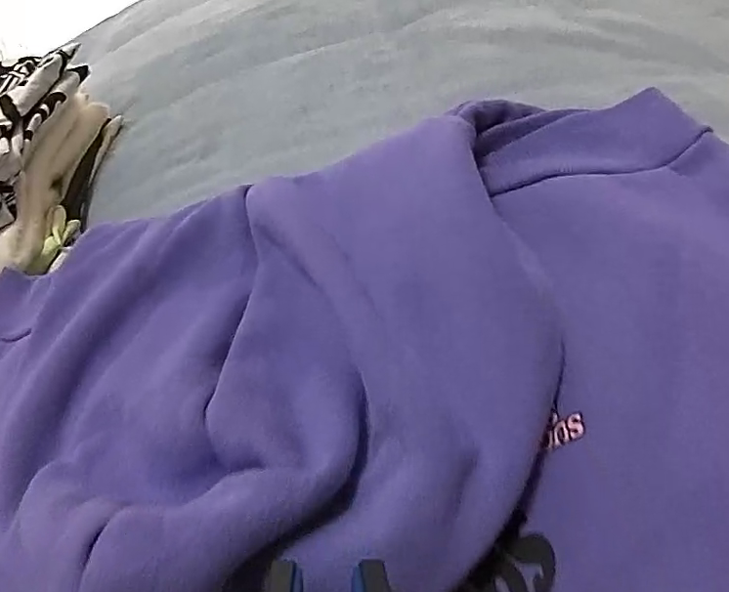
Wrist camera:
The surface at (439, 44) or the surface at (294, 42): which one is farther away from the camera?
the surface at (294, 42)
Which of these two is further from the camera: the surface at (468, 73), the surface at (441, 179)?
the surface at (468, 73)
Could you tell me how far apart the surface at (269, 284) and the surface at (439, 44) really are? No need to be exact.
0.31 meters
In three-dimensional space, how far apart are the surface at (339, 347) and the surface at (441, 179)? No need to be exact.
0.09 meters
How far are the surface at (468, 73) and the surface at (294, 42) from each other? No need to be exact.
0.23 meters
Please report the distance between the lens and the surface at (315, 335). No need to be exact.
0.21 meters
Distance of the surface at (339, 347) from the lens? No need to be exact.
0.21 meters
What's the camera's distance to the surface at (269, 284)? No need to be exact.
0.24 meters
